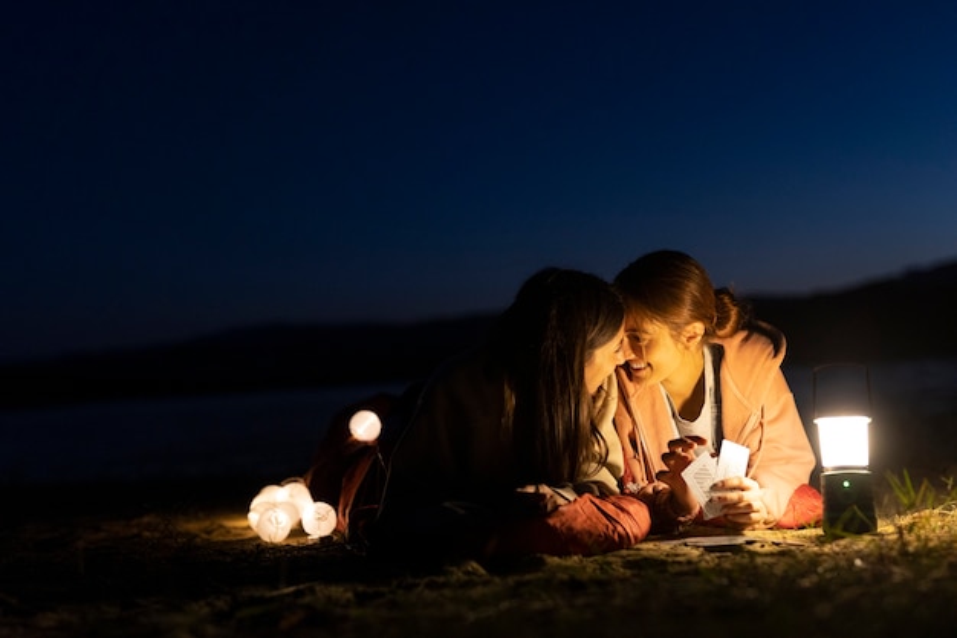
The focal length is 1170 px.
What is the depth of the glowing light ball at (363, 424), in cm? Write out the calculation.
Opposite edges: (348, 426), (382, 426)
Real span: about 15.7 cm
Span in the image = 382 - 348 = 34 px
Depth = focal length * real span / span in the image = 1170 * 15.7 / 34 = 540.3 cm
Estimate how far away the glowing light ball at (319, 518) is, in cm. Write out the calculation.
Opposite edges: (319, 501), (319, 538)
Real span: about 16.4 cm
Span in the image = 538 - 501 = 37 px
Depth = focal length * real span / span in the image = 1170 * 16.4 / 37 = 518.6 cm
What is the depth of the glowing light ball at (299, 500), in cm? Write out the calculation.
Opposite edges: (288, 480), (306, 511)
Real span: about 16.4 cm
Span in the image = sqrt((306 - 288)^2 + (511 - 480)^2) = 36 px
Depth = focal length * real span / span in the image = 1170 * 16.4 / 36 = 533.0 cm
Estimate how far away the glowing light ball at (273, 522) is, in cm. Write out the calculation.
Opposite edges: (252, 524), (296, 524)
Real span: about 19.3 cm
Span in the image = 296 - 252 = 44 px
Depth = focal length * real span / span in the image = 1170 * 19.3 / 44 = 513.2 cm
